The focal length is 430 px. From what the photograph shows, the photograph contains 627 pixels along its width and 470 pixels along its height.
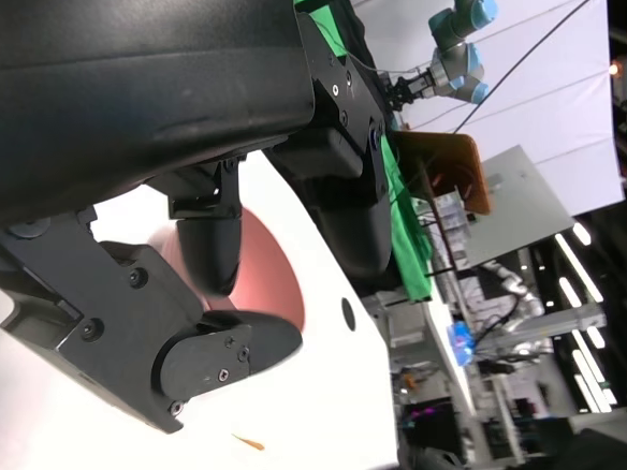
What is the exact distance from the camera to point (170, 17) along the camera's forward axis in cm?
6.7

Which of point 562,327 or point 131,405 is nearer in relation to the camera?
point 131,405

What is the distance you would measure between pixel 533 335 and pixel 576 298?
1659 millimetres

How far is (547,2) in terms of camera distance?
5.576ft

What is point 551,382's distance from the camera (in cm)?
394.8

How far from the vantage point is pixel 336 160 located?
12.3cm

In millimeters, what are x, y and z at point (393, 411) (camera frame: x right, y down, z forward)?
(149, 330, 791)

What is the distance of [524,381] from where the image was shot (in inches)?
158.63

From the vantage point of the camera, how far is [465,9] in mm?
1346

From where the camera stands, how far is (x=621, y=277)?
3.78 meters

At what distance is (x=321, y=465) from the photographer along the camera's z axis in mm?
457

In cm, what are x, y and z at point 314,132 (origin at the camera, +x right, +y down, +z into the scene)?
(0.0, -2.9, 11.9)

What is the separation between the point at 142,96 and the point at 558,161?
2.47 meters

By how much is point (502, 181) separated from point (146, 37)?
1854 mm

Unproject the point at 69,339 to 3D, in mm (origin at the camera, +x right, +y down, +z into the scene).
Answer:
(-43, 19, 76)

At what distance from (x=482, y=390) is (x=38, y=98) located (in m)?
3.54

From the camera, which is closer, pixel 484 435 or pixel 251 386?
pixel 251 386

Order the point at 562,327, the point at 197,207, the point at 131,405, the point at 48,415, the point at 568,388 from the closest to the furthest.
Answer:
the point at 131,405
the point at 197,207
the point at 48,415
the point at 562,327
the point at 568,388

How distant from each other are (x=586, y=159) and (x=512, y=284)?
38.25 inches

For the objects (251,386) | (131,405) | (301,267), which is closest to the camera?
(131,405)

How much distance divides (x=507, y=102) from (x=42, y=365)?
2138 mm

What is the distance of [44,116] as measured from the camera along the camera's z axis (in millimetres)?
55

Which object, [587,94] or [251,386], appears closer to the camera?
[251,386]
